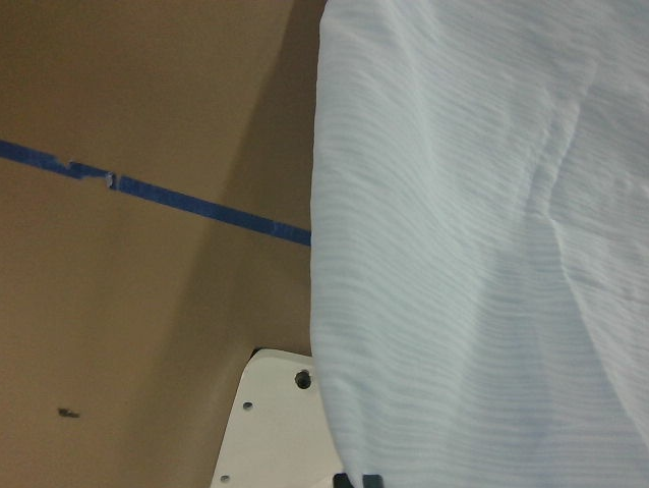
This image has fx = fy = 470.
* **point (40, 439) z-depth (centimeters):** 31.4
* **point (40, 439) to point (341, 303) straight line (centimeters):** 25.5
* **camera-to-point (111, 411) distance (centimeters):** 31.7
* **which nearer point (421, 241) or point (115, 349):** point (421, 241)
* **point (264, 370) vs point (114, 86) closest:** point (114, 86)
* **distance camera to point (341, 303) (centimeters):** 19.1
